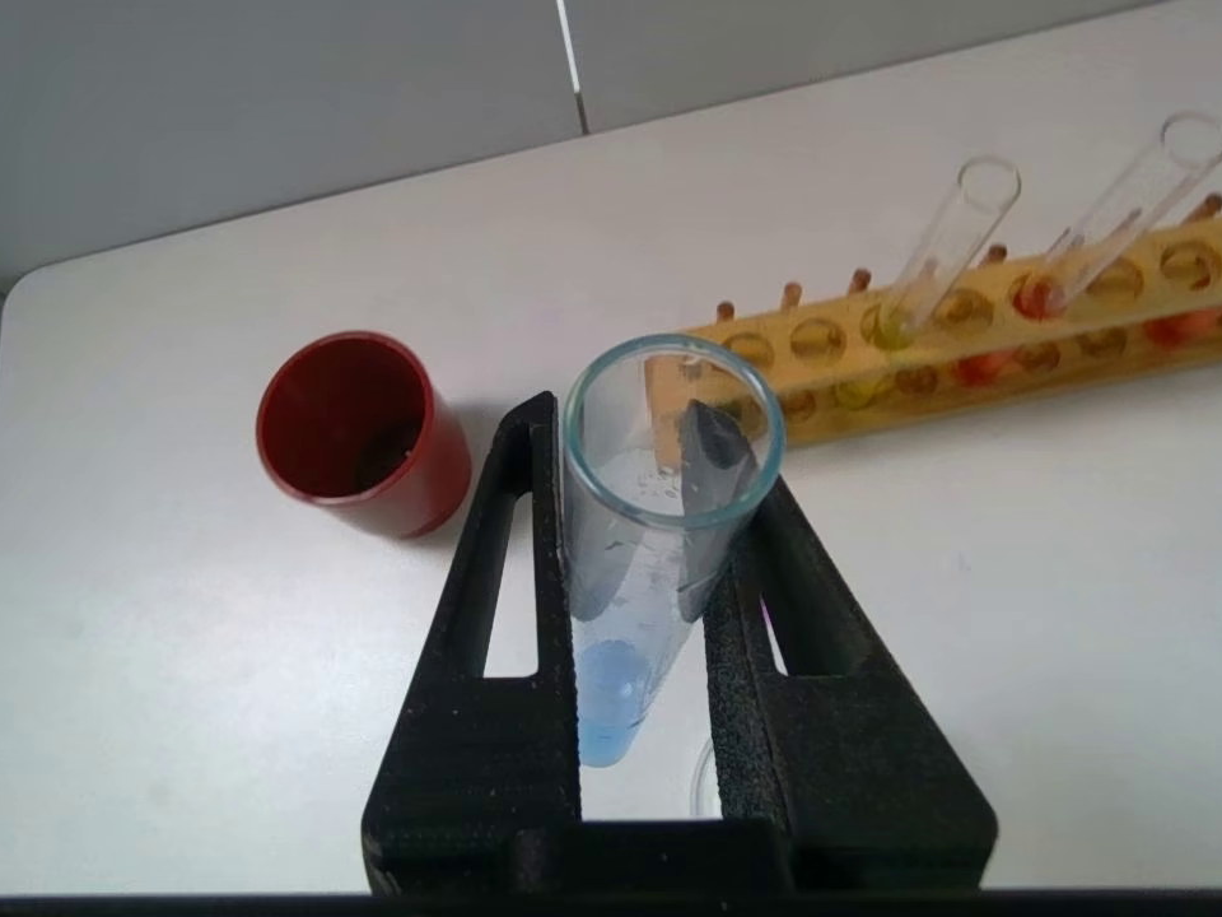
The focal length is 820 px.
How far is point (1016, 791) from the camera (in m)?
0.351
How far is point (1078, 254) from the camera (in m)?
0.289
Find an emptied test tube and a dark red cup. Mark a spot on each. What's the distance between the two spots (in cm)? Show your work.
Emptied test tube: at (1189, 150), depth ≈ 24.0 cm
Dark red cup: at (363, 447), depth ≈ 45.0 cm
Difference in the image plane ≈ 30.5 cm
Depth difference = 45.0 − 24.0 = 21.0 cm
Straight-line distance = √(difference in the image plane² + depth difference²) = √(30.5² + 21.0²) = 37.0 cm
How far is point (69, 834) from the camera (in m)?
0.412
